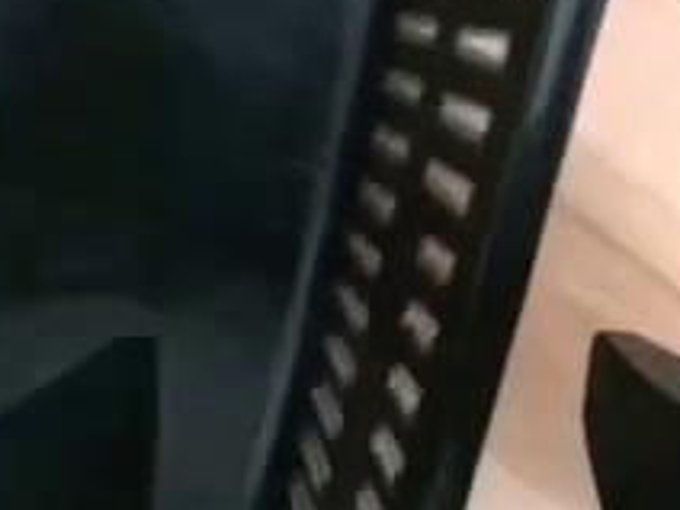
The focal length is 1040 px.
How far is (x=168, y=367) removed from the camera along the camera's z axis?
0.473 ft

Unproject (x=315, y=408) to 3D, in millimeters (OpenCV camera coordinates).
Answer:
(-3, 19, 131)

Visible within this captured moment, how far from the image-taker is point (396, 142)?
0.375 feet

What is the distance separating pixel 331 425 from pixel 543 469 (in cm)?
4.6

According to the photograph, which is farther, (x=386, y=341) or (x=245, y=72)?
(x=245, y=72)

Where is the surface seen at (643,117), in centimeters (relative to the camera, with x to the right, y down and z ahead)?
(4.1, -1.9, 14.4)

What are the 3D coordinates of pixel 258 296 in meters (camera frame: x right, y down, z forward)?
(-0.012, 0.006, 0.143)

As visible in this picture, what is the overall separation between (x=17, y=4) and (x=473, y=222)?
7.5cm

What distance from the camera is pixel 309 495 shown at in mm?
127

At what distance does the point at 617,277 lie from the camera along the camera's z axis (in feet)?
0.488

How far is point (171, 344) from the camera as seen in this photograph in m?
0.143

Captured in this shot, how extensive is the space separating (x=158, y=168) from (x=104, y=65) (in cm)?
1.5

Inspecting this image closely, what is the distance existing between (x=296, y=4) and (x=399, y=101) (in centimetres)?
2.4

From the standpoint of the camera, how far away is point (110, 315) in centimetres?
14.2

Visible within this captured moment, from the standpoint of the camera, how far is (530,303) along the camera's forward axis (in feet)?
0.491

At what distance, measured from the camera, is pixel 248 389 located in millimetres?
147

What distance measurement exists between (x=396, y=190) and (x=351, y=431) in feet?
0.086

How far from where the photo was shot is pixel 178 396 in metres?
0.145
